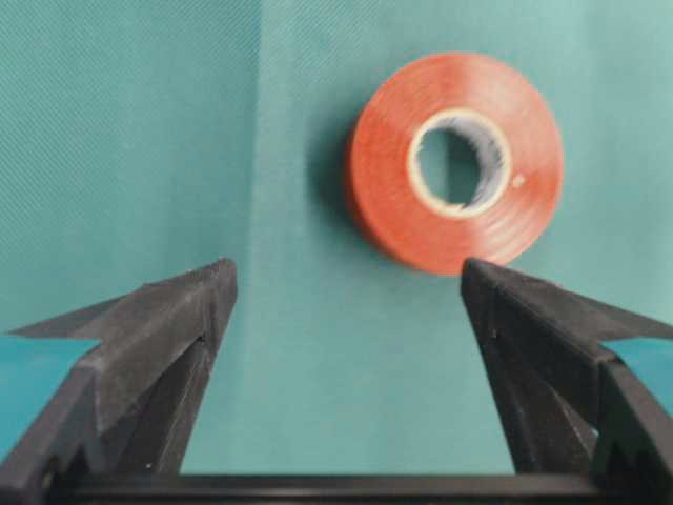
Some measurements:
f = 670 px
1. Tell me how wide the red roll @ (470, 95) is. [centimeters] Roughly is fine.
approx. 8 centimeters
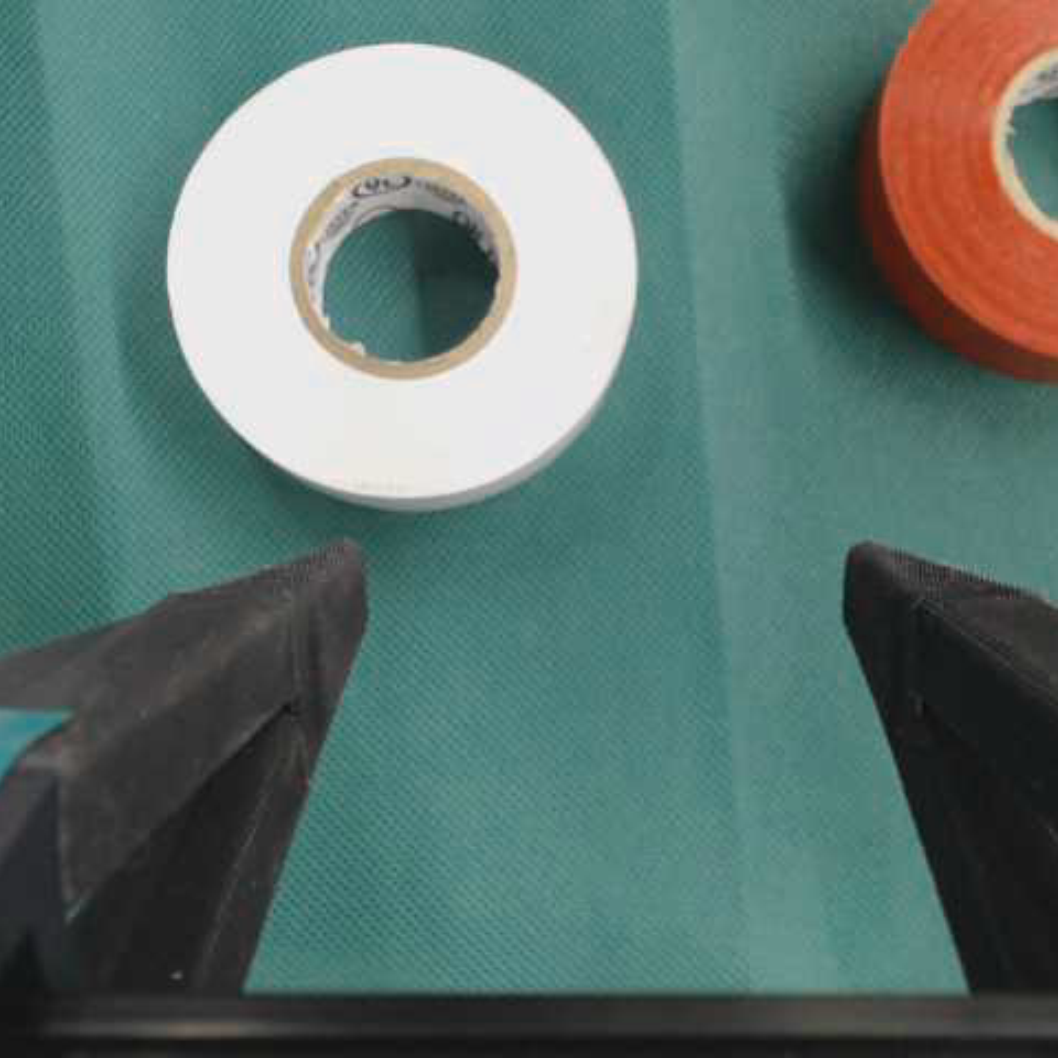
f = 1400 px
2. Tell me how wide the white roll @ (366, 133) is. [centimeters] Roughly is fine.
approx. 8 centimeters
